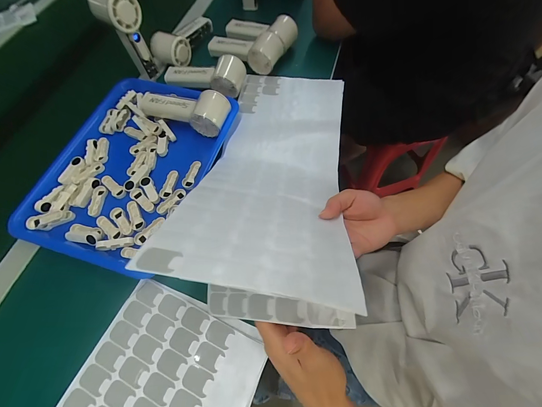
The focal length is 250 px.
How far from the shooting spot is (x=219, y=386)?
0.290 metres

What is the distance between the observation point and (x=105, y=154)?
0.439m

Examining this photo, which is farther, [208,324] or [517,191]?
[208,324]

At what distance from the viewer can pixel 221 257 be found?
22.6 centimetres

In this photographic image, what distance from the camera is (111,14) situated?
398mm

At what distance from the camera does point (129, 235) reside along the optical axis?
36.7cm

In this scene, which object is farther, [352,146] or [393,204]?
[352,146]

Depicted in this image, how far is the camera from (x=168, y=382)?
0.293m

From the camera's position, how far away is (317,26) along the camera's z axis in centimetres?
56.6

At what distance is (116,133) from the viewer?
0.458m

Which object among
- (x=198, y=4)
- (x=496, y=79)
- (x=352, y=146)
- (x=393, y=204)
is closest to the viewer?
(x=393, y=204)

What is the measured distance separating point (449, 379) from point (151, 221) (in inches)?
16.95

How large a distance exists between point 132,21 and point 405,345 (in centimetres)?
68.1

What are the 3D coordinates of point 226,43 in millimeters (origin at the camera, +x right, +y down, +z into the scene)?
(-90, -326, 513)

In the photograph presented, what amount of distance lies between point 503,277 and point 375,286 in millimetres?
206

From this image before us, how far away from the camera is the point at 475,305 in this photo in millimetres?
249

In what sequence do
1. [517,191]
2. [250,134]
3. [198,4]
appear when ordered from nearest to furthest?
[517,191] → [250,134] → [198,4]

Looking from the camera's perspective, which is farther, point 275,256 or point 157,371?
point 157,371

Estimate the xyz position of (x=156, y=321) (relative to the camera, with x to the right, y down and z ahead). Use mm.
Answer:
(-147, 152, 322)

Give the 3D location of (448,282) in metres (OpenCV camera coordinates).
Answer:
(0.205, 0.091, 0.290)

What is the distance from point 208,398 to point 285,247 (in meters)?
0.200

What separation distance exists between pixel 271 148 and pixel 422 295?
30.4 centimetres

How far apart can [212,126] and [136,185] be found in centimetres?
15.5
